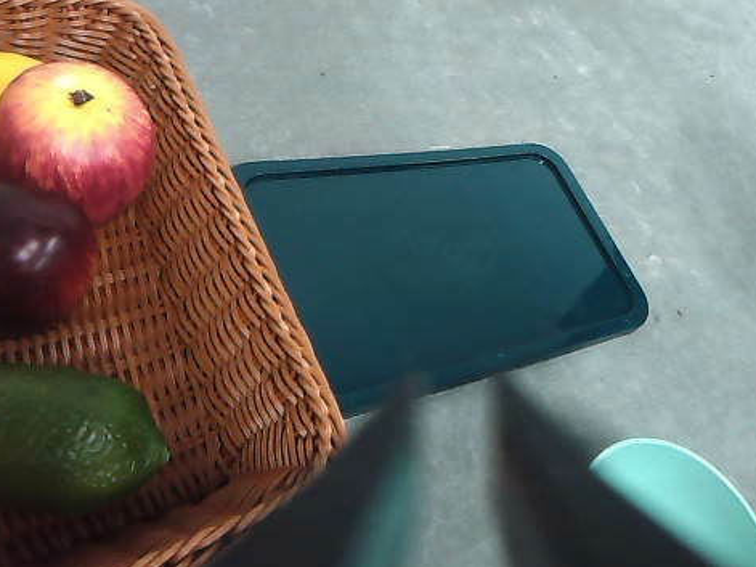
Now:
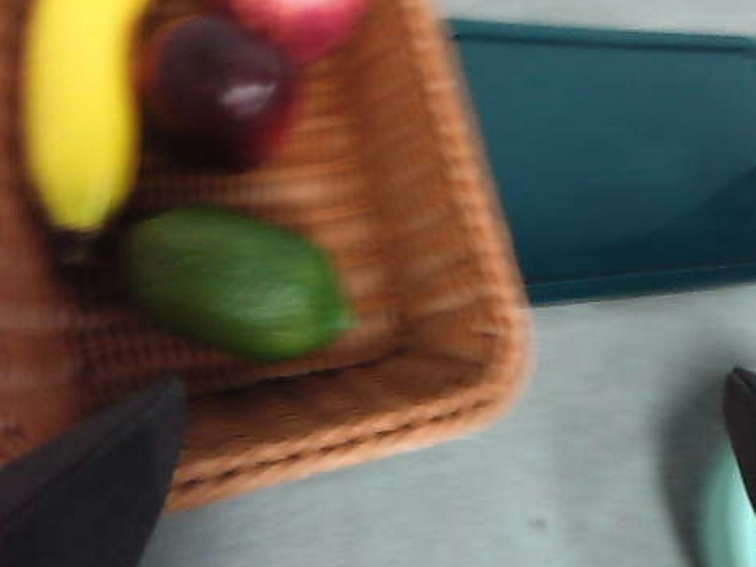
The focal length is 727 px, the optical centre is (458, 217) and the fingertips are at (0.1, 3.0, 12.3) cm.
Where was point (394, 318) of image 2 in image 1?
[217, 447]
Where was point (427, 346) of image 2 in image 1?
[251, 465]
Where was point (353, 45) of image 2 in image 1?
[154, 197]
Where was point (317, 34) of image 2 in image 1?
[110, 187]
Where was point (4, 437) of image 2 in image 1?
out of view
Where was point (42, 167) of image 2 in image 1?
out of view
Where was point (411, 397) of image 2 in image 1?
[231, 513]
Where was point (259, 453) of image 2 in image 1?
out of view
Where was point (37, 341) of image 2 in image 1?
out of view
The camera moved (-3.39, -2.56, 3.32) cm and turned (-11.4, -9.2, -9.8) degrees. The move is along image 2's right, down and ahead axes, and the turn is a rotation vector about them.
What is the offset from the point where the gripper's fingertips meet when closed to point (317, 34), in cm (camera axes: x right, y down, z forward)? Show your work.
Match in image 1: (110, 187)
Lens distortion: small
Without the rotation = (110, 187) rotated by (11.4, 9.2, 9.8) degrees = (257, -3)
Parallax in x = 257 - 317 = -60 px
Pixels from centre = 257 - 458 = -201 px
Depth = (focal length × move right - pixels from centre × move ahead) / parallax = (727 × (-3.39) - (-201) × 3.32) / (-60) = (-2464.53 - (-667.32)) / (-60) = -1797.21 / (-60) = 30.0 cm
Right of the camera = (x - centre x) × depth / focal length = (317 - 458) × 30.0 / 727 = -5.8 cm
Down from the camera = (y - centre y) × depth / focal length = (34 - 217) × 30.0 / 727 = -7.6 cm
From the fingertips = (right, down, depth) - fingertips = (-5.8, -7.6, 30.0) - (0.1, 3.0, 12.3) = (-5.9, -10.6, 17.7) cm
Is that point where the fingertips would close? no
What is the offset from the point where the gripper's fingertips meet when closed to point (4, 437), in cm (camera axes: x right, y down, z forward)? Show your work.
Match in image 1: out of view, so can't triangulate
Estimated depth ≈ 22.1 cm
Right of the camera = (x - centre x) × depth / focal length = (4 - 458) × 22.1 / 727 = -13.8 cm
Down from the camera = (y - centre y) × depth / focal length = (437 - 217) × 22.1 / 727 = 6.7 cm
From the fingertips = (right, down, depth) - fingertips = (-13.8, 6.7, 22.1) - (0.1, 3.0, 12.3) = (-13.9, 3.7, 9.8) cm
Is that point where the fingertips would close? no
